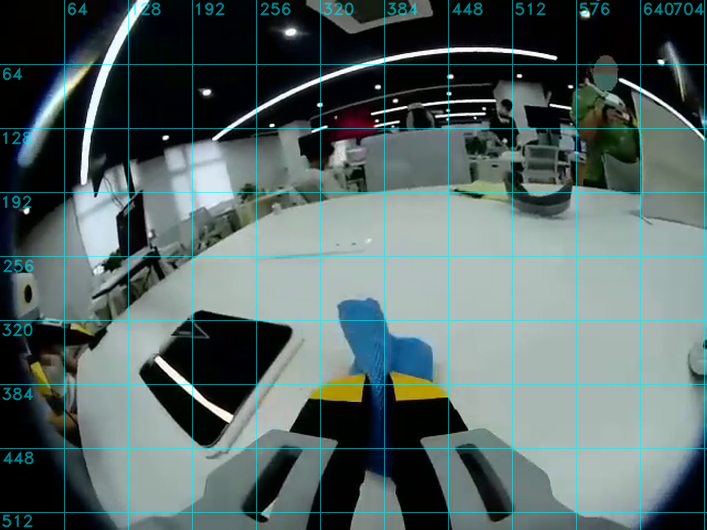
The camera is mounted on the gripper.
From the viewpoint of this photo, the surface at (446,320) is 20.7 centimetres away.
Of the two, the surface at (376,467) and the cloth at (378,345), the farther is the cloth at (378,345).
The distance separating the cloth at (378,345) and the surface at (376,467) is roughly 6.4 centimetres.
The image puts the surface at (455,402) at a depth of 13.1 centimetres.
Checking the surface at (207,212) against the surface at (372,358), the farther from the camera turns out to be the surface at (207,212).
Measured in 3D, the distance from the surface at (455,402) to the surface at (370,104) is 636.3 centimetres.
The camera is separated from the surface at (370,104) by 479.7 centimetres.
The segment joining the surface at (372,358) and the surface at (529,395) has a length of 11.8 centimetres.
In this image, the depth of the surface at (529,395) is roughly 11.4 centimetres.
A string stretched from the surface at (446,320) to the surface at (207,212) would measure 419.5 centimetres.
